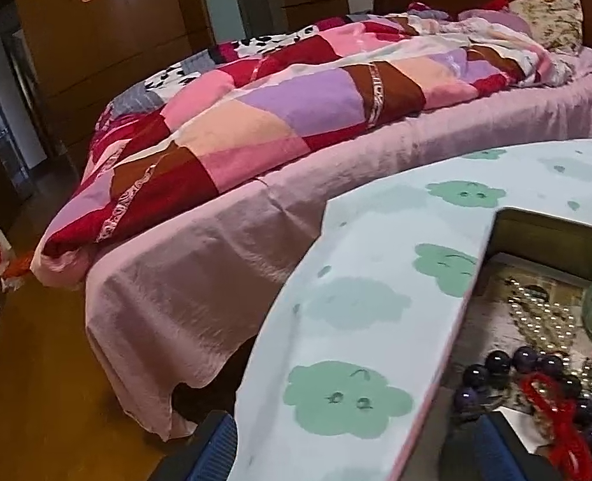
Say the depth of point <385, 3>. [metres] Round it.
2.4
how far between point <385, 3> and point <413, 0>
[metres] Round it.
0.3
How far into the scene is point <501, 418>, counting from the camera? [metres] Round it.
0.1
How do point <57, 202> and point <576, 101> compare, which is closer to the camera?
point <576, 101>
